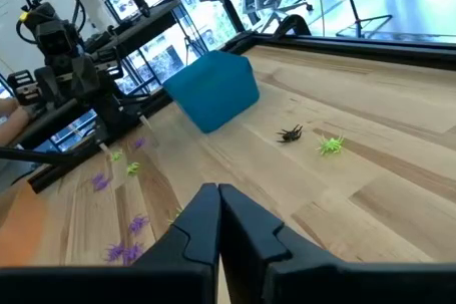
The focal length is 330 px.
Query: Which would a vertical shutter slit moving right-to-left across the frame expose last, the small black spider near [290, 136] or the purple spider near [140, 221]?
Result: the purple spider
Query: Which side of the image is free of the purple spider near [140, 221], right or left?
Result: right
